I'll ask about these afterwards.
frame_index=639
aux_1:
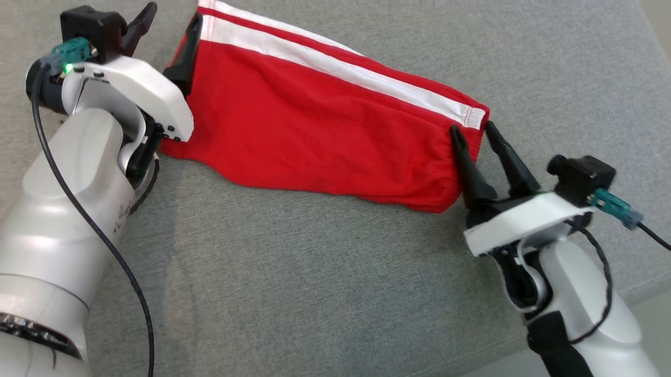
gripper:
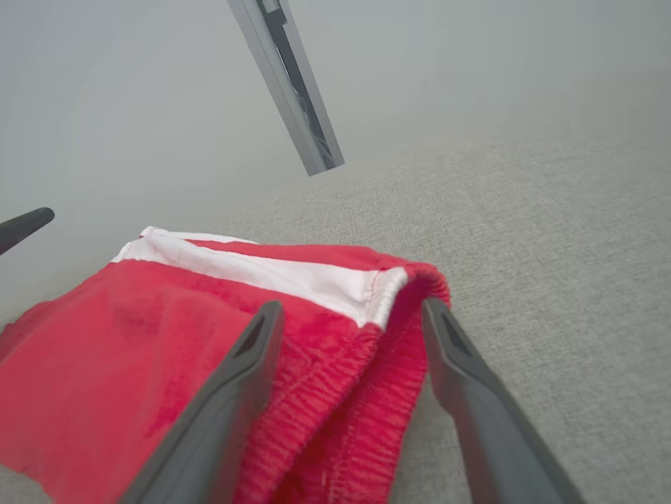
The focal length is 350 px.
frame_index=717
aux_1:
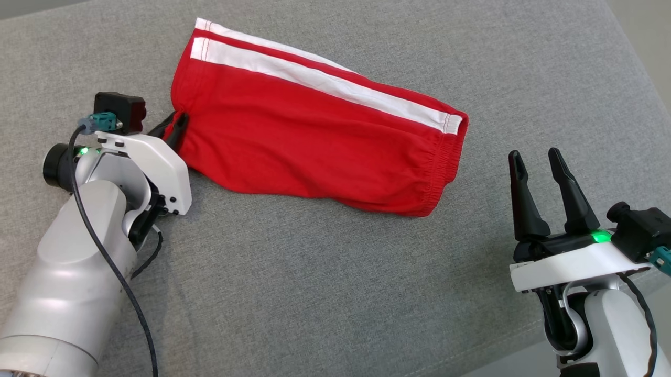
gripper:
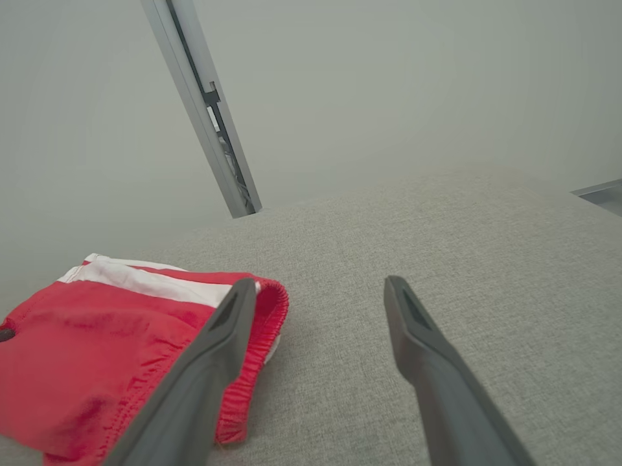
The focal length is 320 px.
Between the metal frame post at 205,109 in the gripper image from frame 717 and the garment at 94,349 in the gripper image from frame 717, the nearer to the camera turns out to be the garment.
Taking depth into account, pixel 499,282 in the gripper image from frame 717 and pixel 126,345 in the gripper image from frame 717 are 248 millimetres apart.
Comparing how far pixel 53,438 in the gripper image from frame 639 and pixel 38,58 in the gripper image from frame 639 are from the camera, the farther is pixel 38,58 in the gripper image from frame 639.
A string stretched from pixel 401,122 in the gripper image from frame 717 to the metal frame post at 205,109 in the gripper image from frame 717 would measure 382 millimetres.
